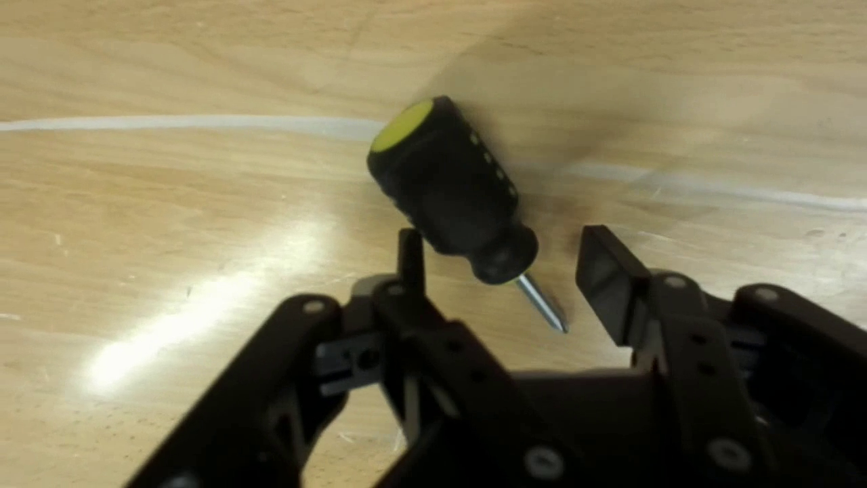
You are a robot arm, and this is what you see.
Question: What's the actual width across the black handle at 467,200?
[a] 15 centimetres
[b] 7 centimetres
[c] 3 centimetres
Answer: [c] 3 centimetres

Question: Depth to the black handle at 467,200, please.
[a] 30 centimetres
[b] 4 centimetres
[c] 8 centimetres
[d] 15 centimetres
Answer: [d] 15 centimetres

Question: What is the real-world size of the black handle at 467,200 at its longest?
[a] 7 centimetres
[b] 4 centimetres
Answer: [a] 7 centimetres

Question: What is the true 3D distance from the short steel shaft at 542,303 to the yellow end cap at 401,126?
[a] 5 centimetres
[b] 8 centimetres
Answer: [b] 8 centimetres

